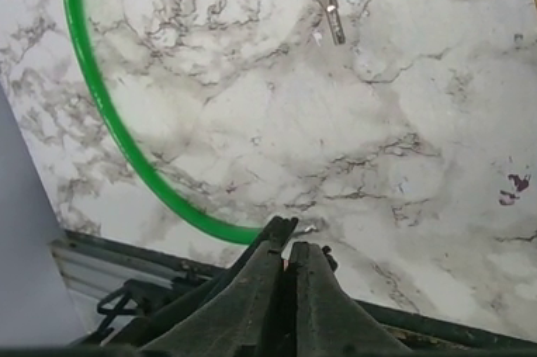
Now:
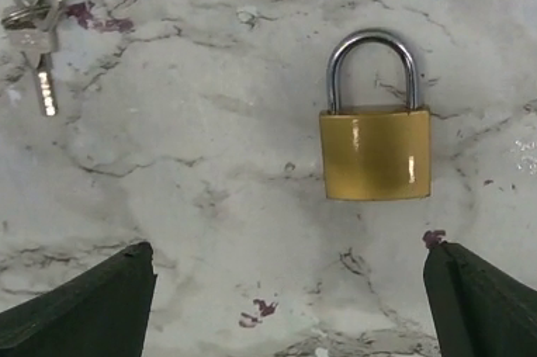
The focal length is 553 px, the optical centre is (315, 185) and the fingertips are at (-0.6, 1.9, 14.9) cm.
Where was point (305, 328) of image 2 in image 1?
out of view
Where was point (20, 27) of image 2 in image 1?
out of view
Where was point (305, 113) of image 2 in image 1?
out of view
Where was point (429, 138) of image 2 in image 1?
out of view
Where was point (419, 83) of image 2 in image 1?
out of view
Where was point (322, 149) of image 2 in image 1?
[536, 6]
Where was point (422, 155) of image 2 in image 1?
out of view
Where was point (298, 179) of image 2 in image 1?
[527, 47]
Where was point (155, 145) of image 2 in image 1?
[411, 48]
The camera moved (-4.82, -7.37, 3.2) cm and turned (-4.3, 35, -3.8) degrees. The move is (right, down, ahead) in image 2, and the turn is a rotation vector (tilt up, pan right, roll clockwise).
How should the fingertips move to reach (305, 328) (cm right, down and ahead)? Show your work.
Match in image 1: out of view, so can't triangulate
Estimated depth ≈ 23.8 cm
Right of the camera = (x - centre x) * depth / focal length = (305 - 315) * 23.8 / 553 = -0.4 cm
Down from the camera = (y - centre y) * depth / focal length = (328 - 185) * 23.8 / 553 = 6.2 cm
Offset = (right, down, depth) - fingertips = (-0.4, 6.2, 23.8) - (-0.6, 1.9, 14.9) = (0.2, 4.3, 8.9) cm
Between the fingers? no
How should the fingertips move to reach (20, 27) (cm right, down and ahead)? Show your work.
Match in image 1: out of view, so can't triangulate
Estimated depth ≈ 19.3 cm
Right of the camera = (x - centre x) * depth / focal length = (20 - 315) * 19.3 / 553 = -10.3 cm
Down from the camera = (y - centre y) * depth / focal length = (27 - 185) * 19.3 / 553 = -5.5 cm
Offset = (right, down, depth) - fingertips = (-10.3, -5.5, 19.3) - (-0.6, 1.9, 14.9) = (-9.7, -7.4, 4.4) cm
Between the fingers? no
